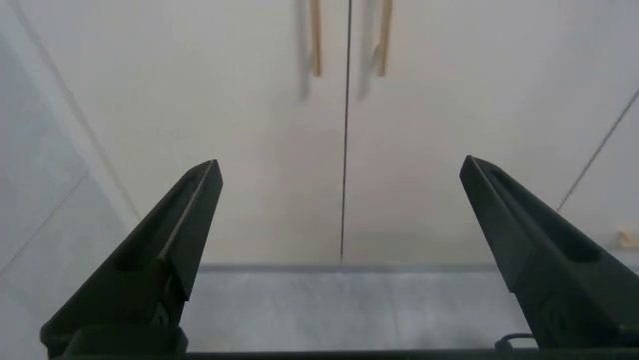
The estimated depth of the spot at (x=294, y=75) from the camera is 0.44m.
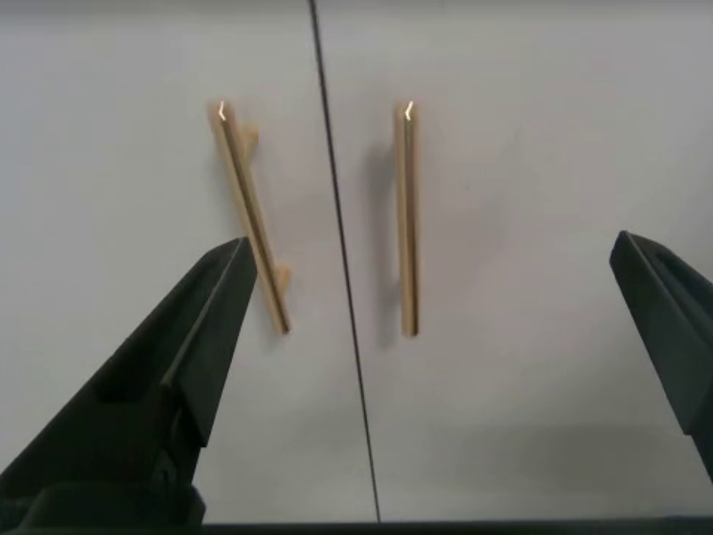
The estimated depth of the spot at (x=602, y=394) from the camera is 0.36m.
